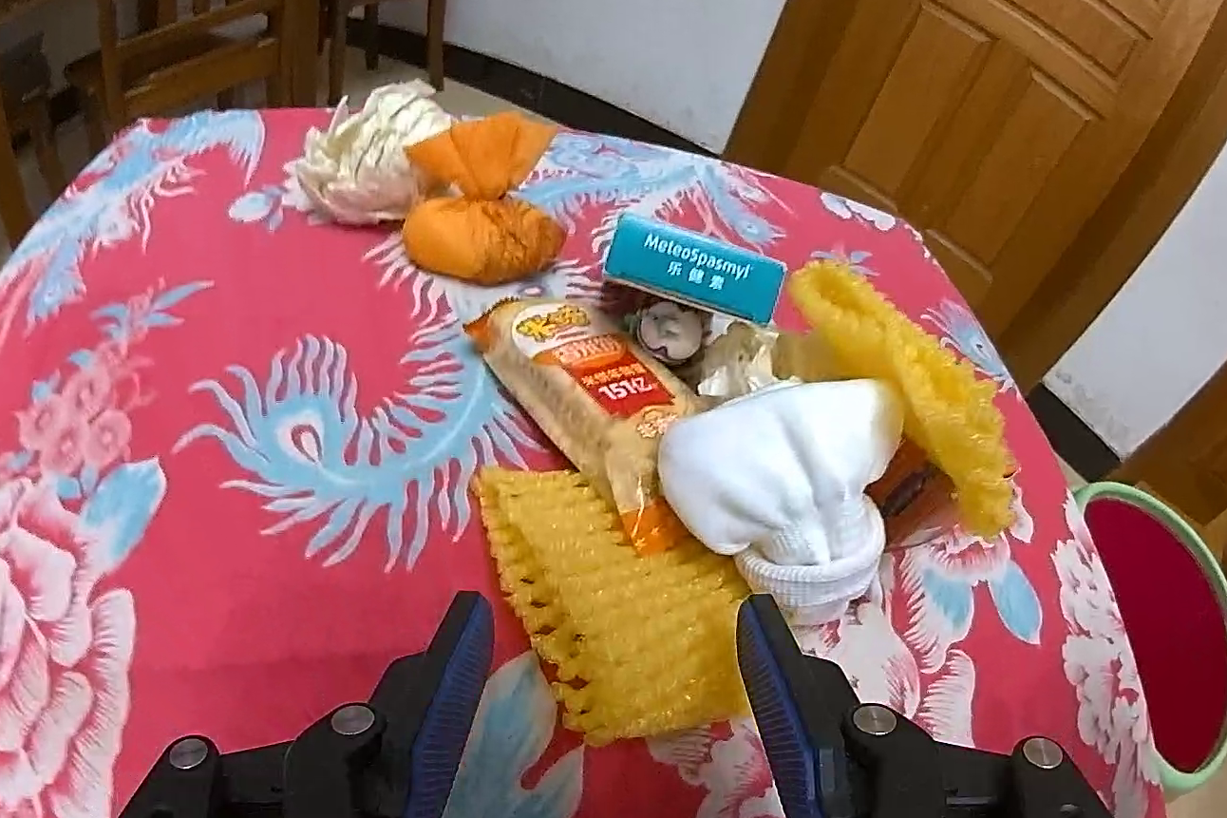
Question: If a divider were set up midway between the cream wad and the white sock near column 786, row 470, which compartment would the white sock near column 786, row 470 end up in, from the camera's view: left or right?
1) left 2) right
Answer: 2

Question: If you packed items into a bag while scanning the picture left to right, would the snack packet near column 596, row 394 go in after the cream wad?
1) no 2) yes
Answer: 2

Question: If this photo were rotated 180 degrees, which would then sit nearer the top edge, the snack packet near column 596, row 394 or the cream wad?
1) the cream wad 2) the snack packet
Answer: 2

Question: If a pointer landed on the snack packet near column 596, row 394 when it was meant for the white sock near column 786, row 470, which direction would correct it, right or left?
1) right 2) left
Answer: 1

